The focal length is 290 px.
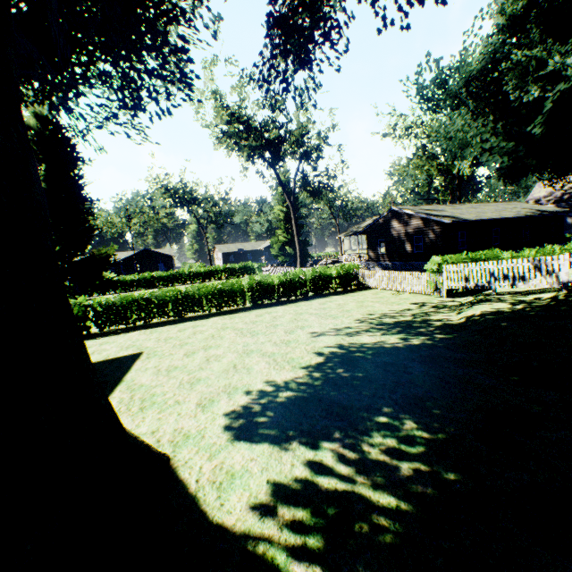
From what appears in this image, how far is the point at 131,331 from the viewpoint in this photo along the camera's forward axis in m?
14.9

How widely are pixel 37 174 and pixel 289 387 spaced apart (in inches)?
245

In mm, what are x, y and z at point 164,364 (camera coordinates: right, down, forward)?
(-4102, 2630, 9617)

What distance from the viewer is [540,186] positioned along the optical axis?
5312 centimetres

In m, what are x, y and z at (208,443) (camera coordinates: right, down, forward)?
(-1.43, 2.91, 5.27)

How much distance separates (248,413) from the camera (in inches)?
242

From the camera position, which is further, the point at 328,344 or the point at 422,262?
the point at 422,262

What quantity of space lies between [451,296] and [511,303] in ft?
14.6

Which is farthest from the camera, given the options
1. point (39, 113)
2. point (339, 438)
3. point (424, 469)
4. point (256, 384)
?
point (39, 113)

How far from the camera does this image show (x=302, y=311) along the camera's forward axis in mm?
15648

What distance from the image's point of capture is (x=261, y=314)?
15992 mm

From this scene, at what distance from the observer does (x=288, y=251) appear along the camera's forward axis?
145ft

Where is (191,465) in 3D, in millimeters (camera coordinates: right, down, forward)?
(-1571, 2986, 4766)

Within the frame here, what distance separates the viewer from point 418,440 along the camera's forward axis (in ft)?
15.9

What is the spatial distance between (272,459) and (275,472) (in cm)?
28

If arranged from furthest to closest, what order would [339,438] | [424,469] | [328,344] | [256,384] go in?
[328,344] > [256,384] > [339,438] > [424,469]

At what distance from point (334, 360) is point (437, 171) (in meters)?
53.5

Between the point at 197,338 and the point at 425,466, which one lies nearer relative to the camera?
the point at 425,466

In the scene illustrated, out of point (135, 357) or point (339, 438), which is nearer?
point (339, 438)

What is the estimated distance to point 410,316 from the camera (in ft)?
40.9

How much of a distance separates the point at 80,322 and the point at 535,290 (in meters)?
21.3

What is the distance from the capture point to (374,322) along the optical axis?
1220cm

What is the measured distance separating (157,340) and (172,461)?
8.69 m
